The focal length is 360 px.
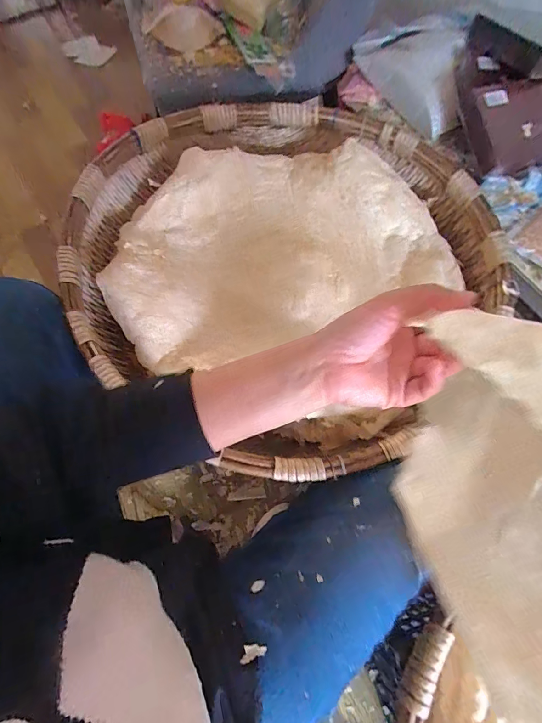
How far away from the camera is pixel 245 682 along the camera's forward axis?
0.36 meters

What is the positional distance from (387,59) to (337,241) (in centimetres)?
38.4

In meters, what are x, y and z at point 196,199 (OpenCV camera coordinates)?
(-0.138, -0.299, 0.672)

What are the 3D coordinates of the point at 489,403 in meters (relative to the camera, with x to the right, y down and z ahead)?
(0.183, 0.035, 0.304)

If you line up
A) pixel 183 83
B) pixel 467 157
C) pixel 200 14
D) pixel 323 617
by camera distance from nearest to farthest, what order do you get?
pixel 323 617
pixel 200 14
pixel 467 157
pixel 183 83

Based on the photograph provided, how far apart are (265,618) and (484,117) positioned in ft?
2.70

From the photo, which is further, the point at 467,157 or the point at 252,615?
the point at 467,157

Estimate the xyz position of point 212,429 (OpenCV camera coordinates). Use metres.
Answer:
(-0.047, 0.055, 0.292)

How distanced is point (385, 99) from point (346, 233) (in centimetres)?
32.9

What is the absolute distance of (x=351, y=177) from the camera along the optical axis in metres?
0.65

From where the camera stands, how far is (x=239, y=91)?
0.76m

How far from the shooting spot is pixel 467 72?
712mm

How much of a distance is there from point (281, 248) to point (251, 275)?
88mm

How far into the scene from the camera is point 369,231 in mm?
661

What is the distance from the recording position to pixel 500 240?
578mm

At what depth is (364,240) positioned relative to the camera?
2.194 feet

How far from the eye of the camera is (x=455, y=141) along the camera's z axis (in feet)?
2.27

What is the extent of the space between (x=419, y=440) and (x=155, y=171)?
0.69 m

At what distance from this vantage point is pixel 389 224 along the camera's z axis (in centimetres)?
64.9

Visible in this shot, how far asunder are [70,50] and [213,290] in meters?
1.61

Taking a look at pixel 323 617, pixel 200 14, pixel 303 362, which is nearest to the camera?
pixel 303 362

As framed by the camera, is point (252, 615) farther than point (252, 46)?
No

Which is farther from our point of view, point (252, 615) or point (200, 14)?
point (200, 14)
